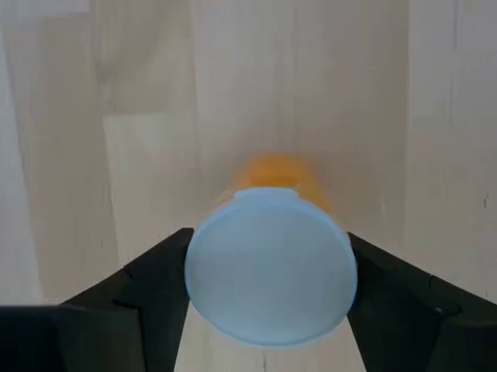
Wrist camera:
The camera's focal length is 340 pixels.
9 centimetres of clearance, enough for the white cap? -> Yes
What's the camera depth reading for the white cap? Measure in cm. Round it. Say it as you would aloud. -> Eight centimetres
